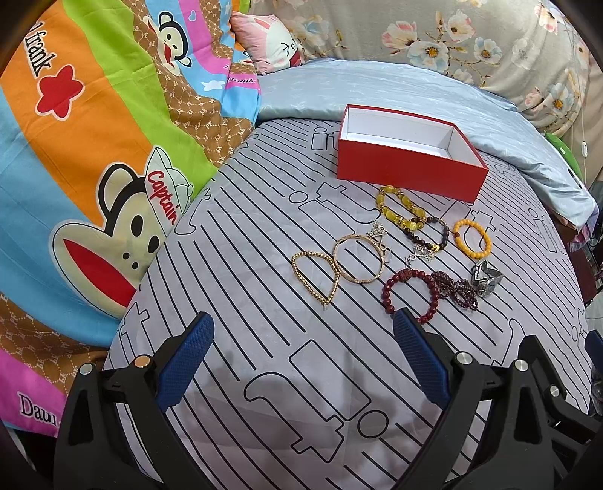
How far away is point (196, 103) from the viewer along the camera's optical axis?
39.8 cm

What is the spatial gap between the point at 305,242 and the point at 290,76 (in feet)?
2.488

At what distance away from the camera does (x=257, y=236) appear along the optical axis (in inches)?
10.60

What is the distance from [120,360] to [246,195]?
27.1cm

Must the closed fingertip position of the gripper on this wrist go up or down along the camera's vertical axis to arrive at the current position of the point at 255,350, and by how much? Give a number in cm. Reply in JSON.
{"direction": "down", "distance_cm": 5.9}

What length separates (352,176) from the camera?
32.0 cm

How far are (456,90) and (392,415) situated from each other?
1193 mm

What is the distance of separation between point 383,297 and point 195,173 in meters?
0.322

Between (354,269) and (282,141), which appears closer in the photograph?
(354,269)

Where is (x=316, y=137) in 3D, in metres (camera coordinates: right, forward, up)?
(0.030, 0.423, 0.211)

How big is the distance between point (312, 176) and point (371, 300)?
0.675 ft

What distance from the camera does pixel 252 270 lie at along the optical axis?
241mm

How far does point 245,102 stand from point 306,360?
1.799 feet

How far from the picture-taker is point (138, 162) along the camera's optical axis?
0.747ft

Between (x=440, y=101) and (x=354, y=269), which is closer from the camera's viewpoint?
(x=354, y=269)

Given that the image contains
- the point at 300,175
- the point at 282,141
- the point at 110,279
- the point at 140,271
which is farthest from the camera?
the point at 282,141

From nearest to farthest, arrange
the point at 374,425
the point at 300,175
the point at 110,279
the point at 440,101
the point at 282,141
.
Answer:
1. the point at 374,425
2. the point at 110,279
3. the point at 300,175
4. the point at 282,141
5. the point at 440,101

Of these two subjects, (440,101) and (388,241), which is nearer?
(388,241)

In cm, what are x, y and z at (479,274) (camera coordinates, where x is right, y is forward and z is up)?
(20.7, 20.9, -3.5)

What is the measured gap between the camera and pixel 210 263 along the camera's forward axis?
248mm

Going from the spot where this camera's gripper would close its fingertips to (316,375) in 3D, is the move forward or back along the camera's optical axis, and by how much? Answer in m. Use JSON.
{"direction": "forward", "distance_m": 0.041}

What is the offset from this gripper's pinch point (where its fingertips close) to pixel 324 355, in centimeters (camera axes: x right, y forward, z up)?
(2.0, 5.2, -6.0)

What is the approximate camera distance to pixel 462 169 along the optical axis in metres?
0.252

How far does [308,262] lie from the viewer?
245 mm

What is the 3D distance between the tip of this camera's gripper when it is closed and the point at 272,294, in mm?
98

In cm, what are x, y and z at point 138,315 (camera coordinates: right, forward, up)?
(-18.1, 20.3, -7.9)

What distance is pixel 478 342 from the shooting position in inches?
6.59
